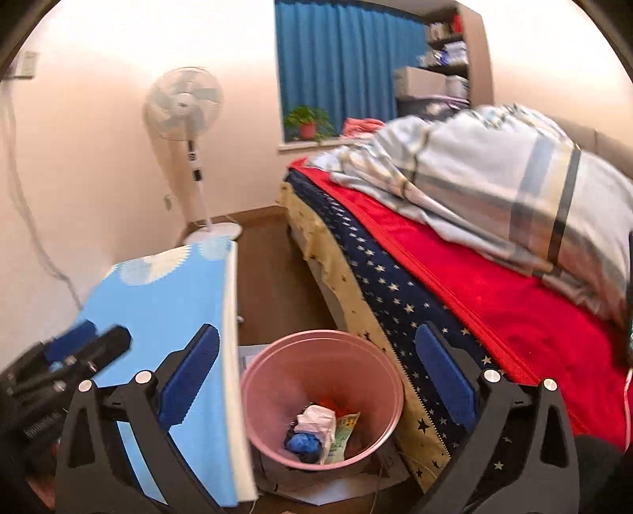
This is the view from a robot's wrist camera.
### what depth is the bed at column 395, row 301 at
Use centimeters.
In this image, the depth of the bed at column 395, row 301 is roughly 30 cm.

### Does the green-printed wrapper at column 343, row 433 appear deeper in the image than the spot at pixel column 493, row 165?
Yes

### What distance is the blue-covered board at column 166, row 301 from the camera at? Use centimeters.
From the lens, the blue-covered board at column 166, row 301 is about 47 cm away.

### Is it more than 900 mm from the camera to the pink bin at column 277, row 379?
No

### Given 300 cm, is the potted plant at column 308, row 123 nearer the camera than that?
Yes

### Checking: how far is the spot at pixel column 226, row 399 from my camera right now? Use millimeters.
The distance between the lens and the spot at pixel column 226, row 399 is 271 mm.

